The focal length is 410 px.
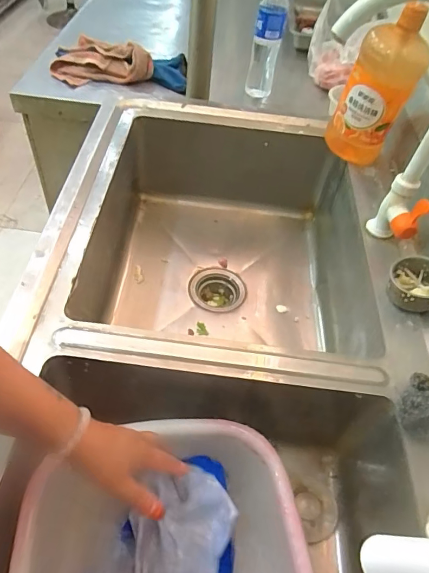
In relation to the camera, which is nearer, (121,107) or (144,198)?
(121,107)

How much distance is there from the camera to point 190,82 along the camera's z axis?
2.966ft

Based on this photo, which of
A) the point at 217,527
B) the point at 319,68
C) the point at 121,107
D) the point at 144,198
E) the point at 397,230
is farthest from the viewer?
the point at 319,68

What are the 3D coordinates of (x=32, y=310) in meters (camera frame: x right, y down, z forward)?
(-0.230, 0.031, 0.499)

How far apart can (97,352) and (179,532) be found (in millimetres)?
235

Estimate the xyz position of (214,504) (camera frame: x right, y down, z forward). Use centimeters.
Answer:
(-0.2, 26.5, 48.0)

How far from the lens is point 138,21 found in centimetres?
132.7

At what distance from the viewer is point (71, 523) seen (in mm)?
491

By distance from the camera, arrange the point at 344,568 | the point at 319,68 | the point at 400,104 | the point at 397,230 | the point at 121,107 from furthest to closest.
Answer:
the point at 319,68
the point at 121,107
the point at 400,104
the point at 397,230
the point at 344,568

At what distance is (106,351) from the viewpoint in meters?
0.476

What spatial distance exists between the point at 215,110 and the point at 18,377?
0.679m

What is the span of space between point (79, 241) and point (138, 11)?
3.598 ft

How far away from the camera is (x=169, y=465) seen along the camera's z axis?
1.404ft

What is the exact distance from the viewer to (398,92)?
687 mm

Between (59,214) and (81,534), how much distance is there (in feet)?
1.445

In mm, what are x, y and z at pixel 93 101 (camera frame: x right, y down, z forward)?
(-275, -410, 937)

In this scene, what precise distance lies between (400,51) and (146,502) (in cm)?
71.9

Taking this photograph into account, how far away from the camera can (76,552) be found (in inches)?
18.79

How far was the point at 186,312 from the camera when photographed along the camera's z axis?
787mm

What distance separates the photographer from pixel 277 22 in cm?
89.2

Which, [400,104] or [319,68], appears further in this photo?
[319,68]

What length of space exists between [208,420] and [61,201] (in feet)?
1.284

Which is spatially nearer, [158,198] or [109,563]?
[109,563]
